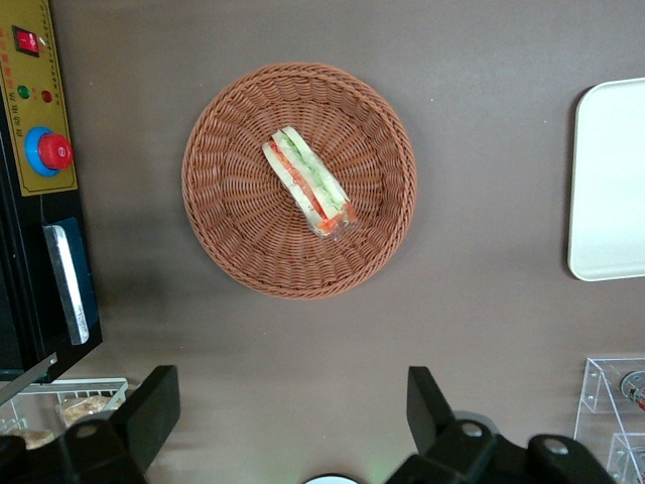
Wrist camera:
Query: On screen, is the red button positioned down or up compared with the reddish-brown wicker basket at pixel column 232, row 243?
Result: Up
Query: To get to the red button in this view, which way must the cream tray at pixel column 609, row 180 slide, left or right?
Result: Left
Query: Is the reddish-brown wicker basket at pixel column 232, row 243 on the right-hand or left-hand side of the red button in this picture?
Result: Right
